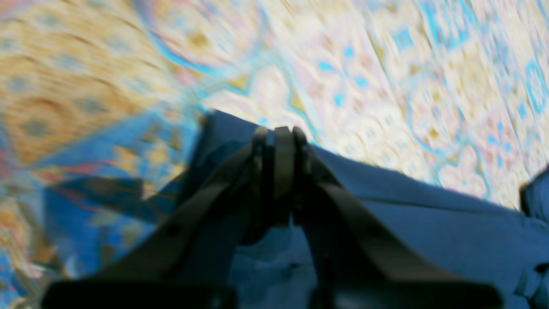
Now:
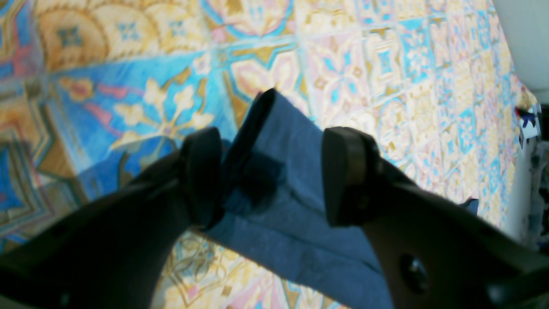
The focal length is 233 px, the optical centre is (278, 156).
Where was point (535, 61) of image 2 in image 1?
out of view
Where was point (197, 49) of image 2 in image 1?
[162, 97]
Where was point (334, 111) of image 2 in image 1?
[342, 115]
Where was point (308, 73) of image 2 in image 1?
[299, 83]
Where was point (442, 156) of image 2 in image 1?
[513, 125]
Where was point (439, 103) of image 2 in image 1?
[494, 61]
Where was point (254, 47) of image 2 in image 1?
[228, 76]
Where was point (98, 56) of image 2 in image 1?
[61, 137]
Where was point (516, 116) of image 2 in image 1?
out of view
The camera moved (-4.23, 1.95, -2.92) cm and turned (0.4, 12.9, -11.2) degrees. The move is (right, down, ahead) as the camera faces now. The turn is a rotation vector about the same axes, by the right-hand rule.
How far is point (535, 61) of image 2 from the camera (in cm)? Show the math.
Match in image 1: out of view, so can't triangulate
Depth by eye ~ 66.5 cm
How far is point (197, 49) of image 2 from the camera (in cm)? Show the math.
Match in image 1: (162, 97)
Lens distortion: small
Corrected for the turn = (162, 97) rotated by (-0.4, -12.9, 11.2) degrees = (104, 60)
Disparity in x = 104 - 197 = -93 px
Pixels from centre = 104 - 278 = -174 px
Depth = (focal length * move right - pixels from centre * move ahead) / disparity = (233 * (-4.23) - (-174) * (-2.92)) / (-93) = (-985.59 - 508.08) / (-93) = -1493.67 / (-93) = 16.1 cm
